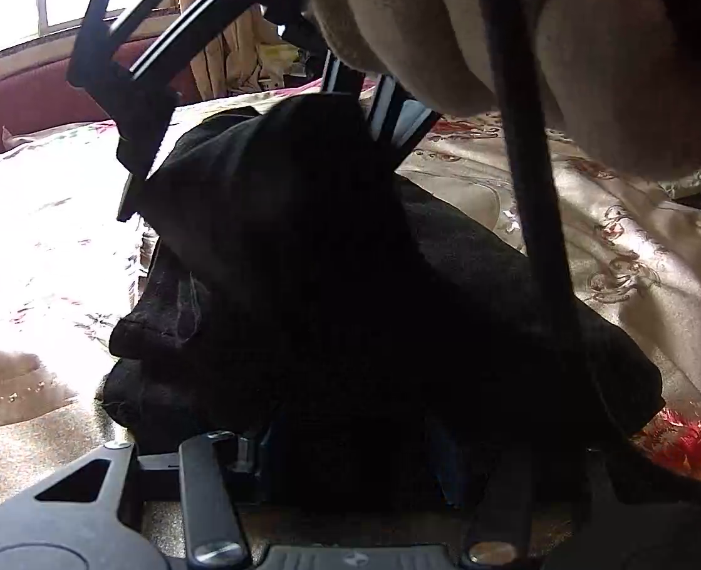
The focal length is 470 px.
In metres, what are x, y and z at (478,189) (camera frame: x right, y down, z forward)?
(0.125, -0.094, 0.443)

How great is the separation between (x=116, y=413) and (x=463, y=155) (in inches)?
21.99

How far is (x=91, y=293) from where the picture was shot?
287 millimetres

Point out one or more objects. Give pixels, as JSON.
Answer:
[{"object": "black cable", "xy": [539, 222]}, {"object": "black pants", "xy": [320, 278]}]

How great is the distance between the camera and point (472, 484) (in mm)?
90

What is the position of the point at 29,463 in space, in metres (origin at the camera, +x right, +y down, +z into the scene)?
(-0.136, 0.074, 0.153)

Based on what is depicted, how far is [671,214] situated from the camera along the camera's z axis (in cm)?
40.4

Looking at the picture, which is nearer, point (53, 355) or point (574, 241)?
point (53, 355)

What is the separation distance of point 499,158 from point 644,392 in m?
0.503

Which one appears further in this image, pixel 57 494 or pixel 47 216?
pixel 47 216

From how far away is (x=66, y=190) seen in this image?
0.539 meters

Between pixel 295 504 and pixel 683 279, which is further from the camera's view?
pixel 683 279

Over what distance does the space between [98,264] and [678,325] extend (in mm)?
413

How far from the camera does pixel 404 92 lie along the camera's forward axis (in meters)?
0.149

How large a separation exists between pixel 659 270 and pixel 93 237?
478 millimetres

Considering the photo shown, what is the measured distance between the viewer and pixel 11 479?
145 mm

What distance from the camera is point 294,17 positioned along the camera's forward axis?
4.84 inches

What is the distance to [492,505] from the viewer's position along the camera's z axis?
7.1cm
